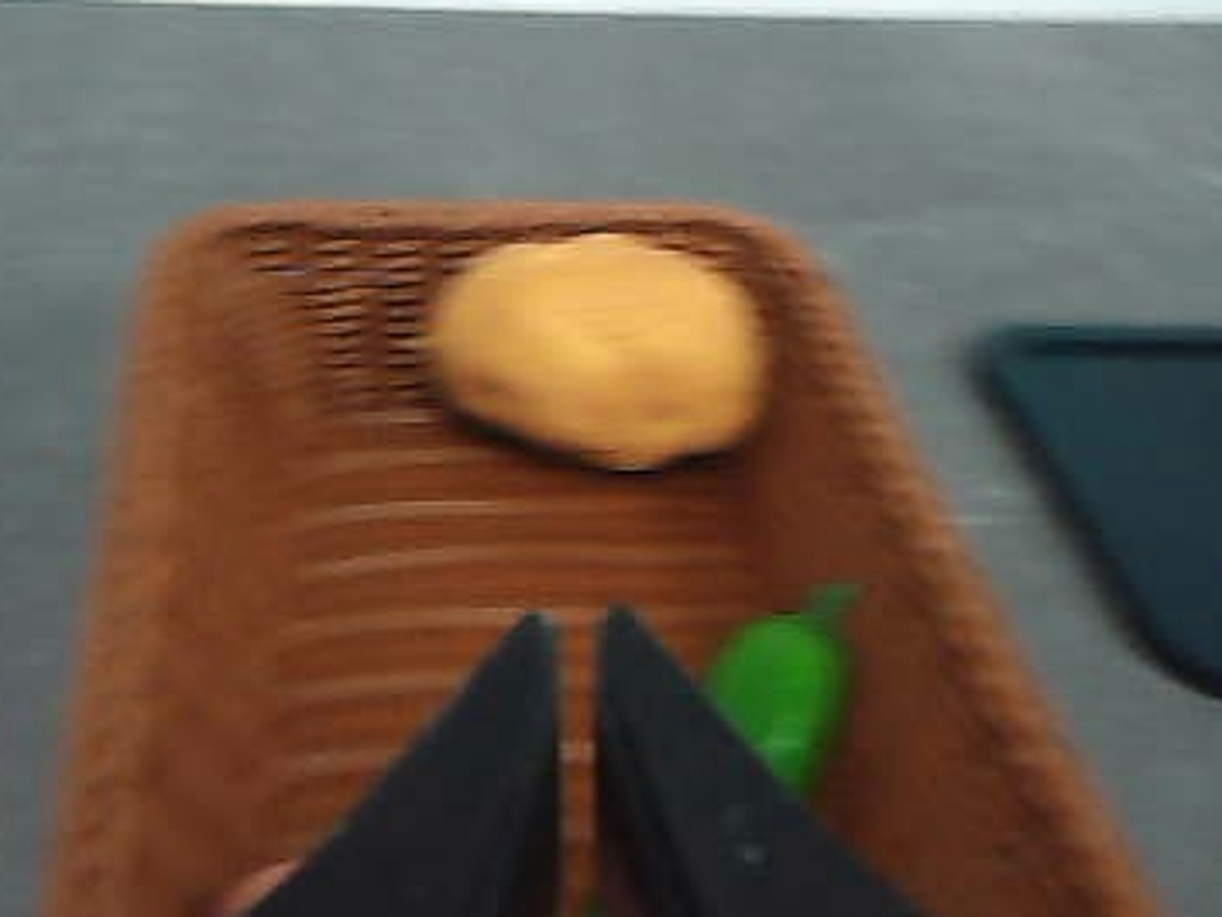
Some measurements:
- the orange-yellow rounded fruit seen at 602,348 end-to-end length: 9.6 cm
- Distance (the green pepper seen at 777,678, the orange-yellow rounded fruit seen at 602,348): 10.6 cm
- the green pepper seen at 777,678 camera depth: 34.7 cm
- the orange-yellow rounded fruit seen at 602,348 width, estimated: 6.3 cm
